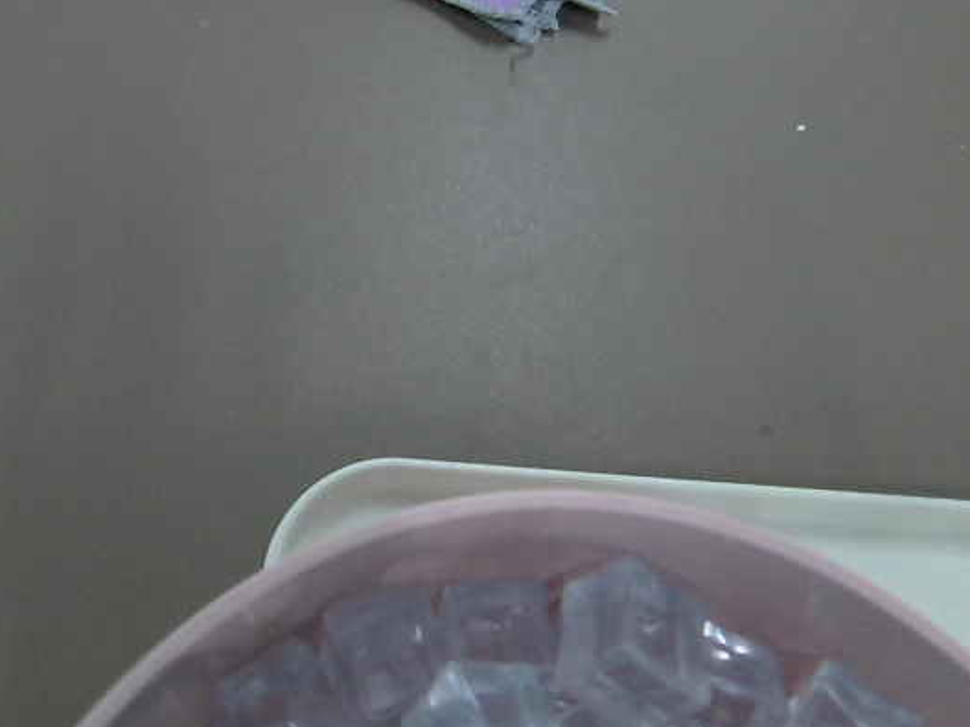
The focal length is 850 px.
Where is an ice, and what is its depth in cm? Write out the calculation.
Location: (494, 621)
Endpoints: (444, 623), (549, 623)
Apparent span = 549 - 444 = 105 px
Real span ≈ 2.1 cm
Distance from the camera = focal length * real span / apparent span = 850 * 2.1 / 105 = 17.0 cm
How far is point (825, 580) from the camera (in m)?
0.165
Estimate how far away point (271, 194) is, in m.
0.290
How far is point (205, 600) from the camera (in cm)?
23.5
